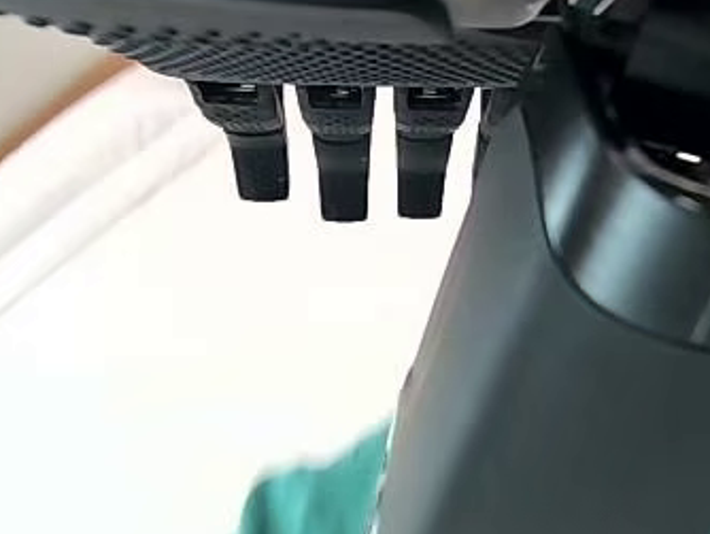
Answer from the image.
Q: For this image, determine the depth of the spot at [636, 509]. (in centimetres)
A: 6.5 cm.
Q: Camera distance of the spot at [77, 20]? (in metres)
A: 0.067 m.
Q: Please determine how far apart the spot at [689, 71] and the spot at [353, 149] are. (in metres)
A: 0.117 m.
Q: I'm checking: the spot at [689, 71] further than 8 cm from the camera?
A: No.
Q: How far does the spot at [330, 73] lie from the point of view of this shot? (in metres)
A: 0.084 m.
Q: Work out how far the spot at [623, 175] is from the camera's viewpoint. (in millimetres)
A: 49 mm.
